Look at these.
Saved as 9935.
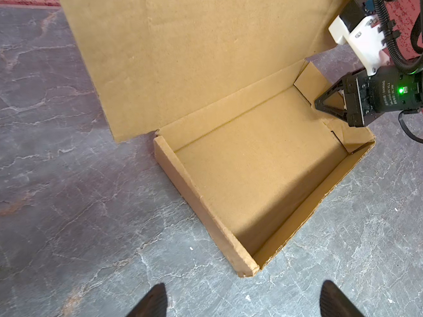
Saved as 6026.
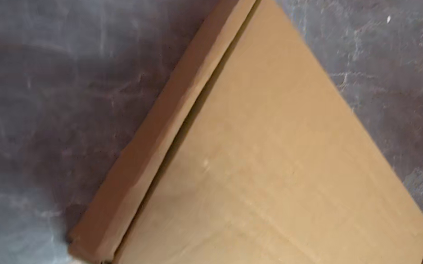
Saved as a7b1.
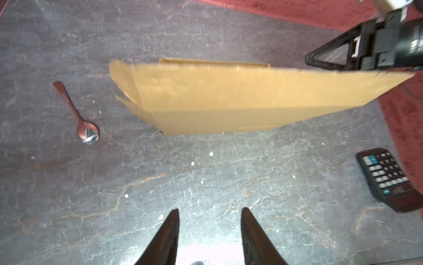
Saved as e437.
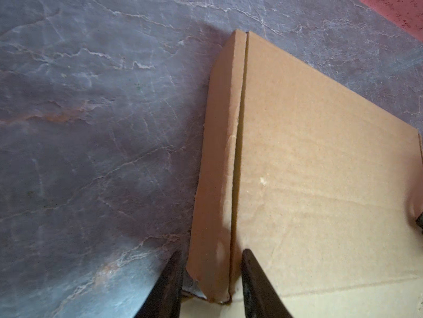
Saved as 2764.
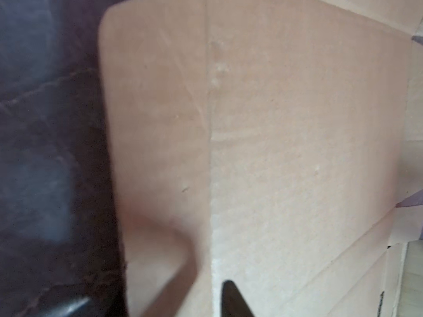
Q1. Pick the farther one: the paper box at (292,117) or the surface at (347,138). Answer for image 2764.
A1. It's the surface at (347,138).

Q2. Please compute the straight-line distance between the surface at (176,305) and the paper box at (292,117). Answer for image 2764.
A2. About 9.8 cm.

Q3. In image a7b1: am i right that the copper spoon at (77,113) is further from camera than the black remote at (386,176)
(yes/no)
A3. no

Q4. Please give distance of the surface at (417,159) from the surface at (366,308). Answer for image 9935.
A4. Best guess: 32.4 cm.

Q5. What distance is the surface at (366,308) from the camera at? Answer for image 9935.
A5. The depth is 24.6 cm.

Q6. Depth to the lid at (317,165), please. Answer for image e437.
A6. Depth: 13.7 cm.

